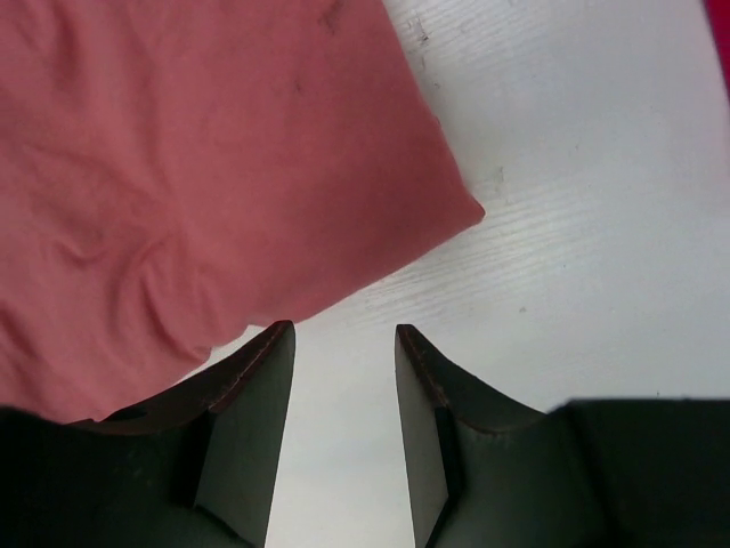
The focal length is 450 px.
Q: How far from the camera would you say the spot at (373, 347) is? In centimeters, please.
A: approx. 26.4 cm
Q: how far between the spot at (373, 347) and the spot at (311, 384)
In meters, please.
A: approx. 0.049 m
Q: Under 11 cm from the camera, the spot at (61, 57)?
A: nope
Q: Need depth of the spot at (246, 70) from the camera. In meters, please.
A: approx. 0.169 m
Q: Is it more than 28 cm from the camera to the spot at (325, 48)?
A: nope
